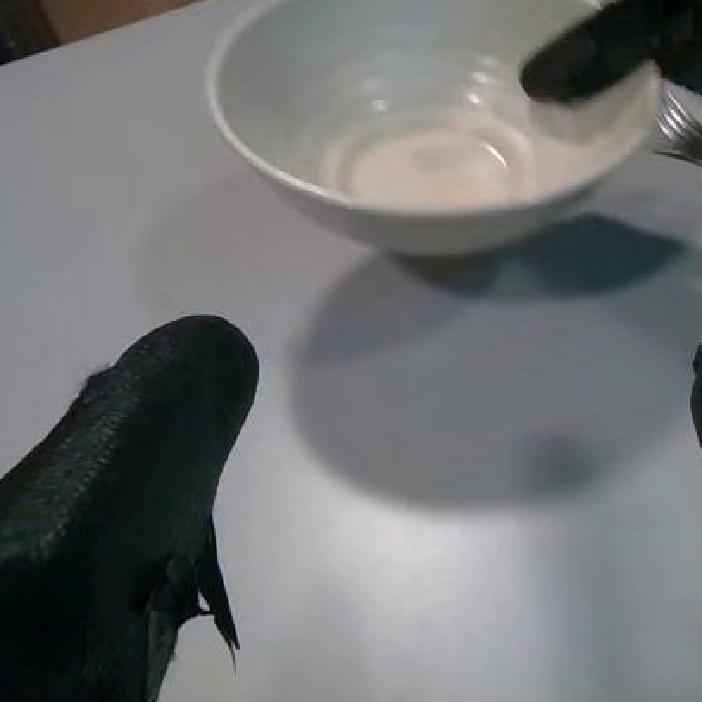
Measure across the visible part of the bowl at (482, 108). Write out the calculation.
Real size ≈ 15.0 cm
Edges: (211, 108), (654, 108)
Size in the image = 654 - 211 = 443 px
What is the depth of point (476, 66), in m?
0.309
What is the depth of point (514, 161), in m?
0.295
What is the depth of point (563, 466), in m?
0.227
